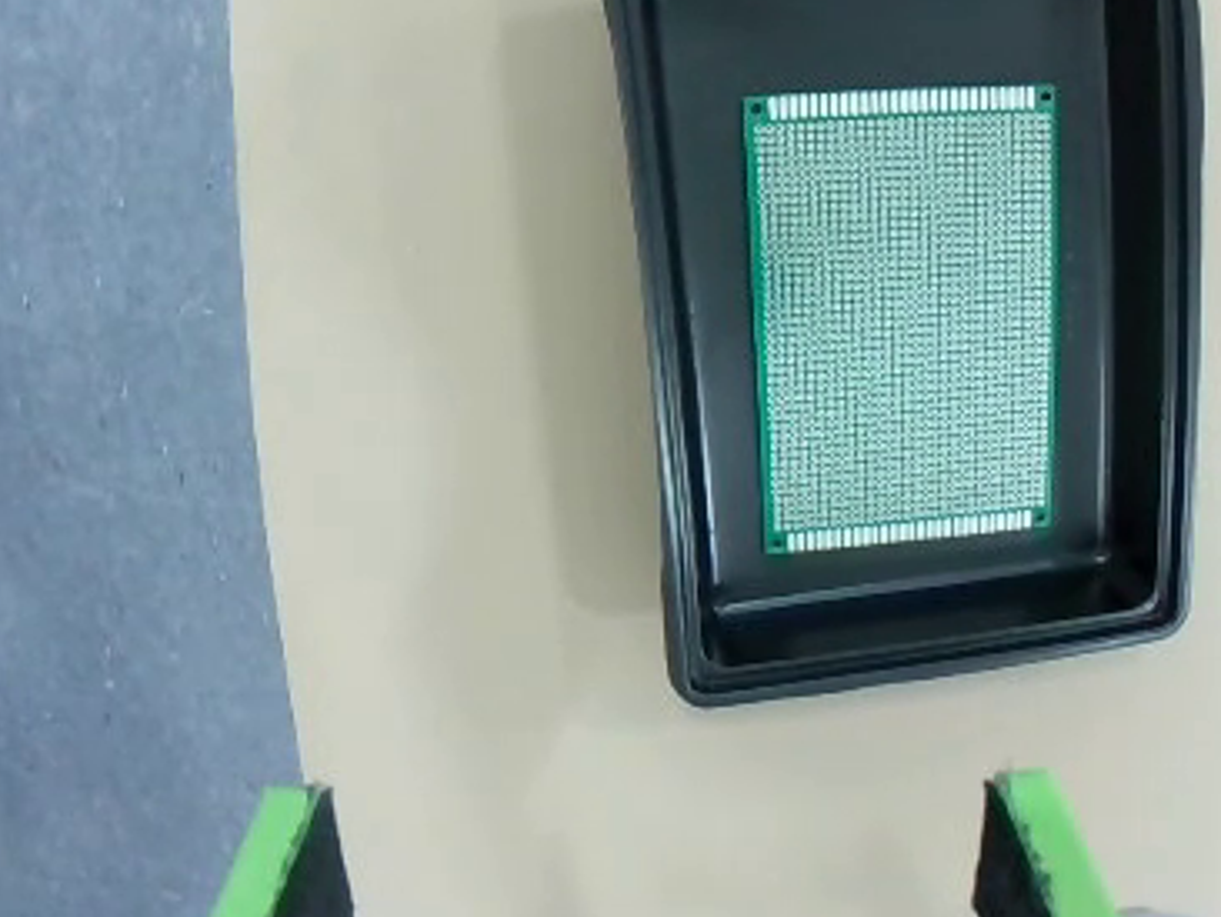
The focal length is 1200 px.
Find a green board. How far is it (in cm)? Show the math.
Location: (902, 205)
Endpoints: (899, 92), (917, 539)
Size in the image = √((917 − 899)² + (539 − 92)²) = 447 px
Physical size ≈ 11.8 cm
Distance = focal length × physical size / size in the image = 1200 × 11.8 / 447 = 31.7 cm
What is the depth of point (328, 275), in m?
0.290
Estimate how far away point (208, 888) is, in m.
1.395
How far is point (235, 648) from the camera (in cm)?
128.4
